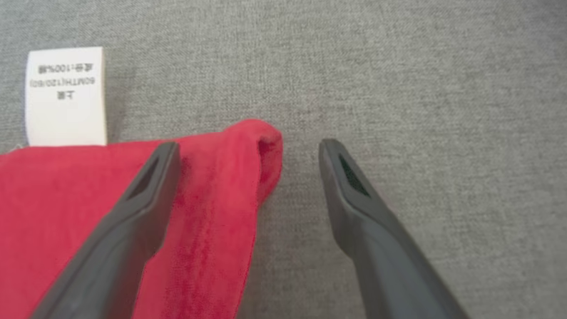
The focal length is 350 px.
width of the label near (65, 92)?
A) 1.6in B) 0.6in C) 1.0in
C
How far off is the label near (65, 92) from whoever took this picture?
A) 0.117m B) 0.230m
A
